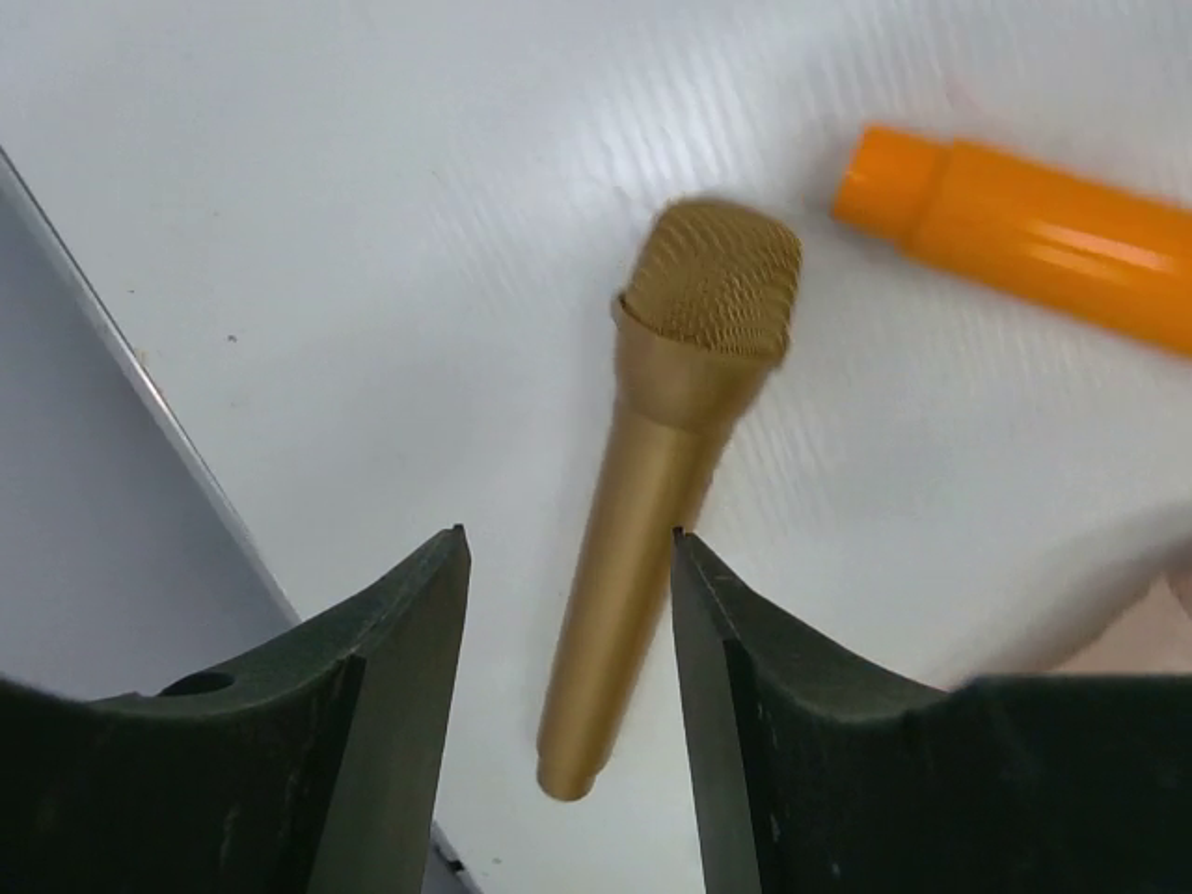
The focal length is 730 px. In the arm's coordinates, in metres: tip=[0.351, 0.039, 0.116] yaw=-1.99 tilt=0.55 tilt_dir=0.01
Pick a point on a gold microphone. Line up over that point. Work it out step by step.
Gold microphone: at (662, 485)
Where the gripper would land: (633, 443)
Offset right in the image ≈ 0.009 m
Offset up in the image ≈ -0.012 m
Image right, in the arm's axes = (cos(yaw), sin(yaw)) = (cos(-1.99), sin(-1.99)) = (-0.407, -0.913)
Image up, in the arm's axes = (-sin(yaw), cos(yaw)) = (0.913, -0.407)
Move = offset right · image right + offset up · image up = 0.009 · (-0.407, -0.913) + (-0.012) · (0.913, -0.407) = (-0.015, -0.003) m
New position = tip + move = (0.351, 0.039) + (-0.015, -0.003) = (0.336, 0.036) m
Length of the move = √((-0.015)² + (-0.003)²) = 0.015 m
Lined up before moving (within 0.02 m)? 0.015 < 0.02, so yes
